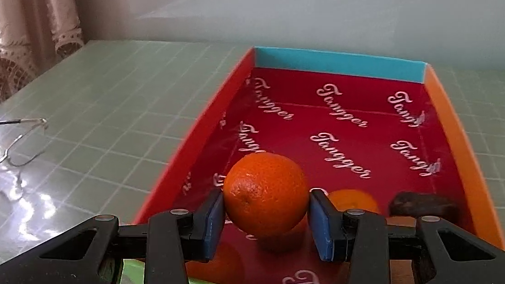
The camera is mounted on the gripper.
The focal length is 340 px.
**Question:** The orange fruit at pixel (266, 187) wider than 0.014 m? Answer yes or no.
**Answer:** Yes.

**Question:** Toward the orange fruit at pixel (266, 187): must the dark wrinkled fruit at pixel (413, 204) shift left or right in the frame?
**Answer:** left

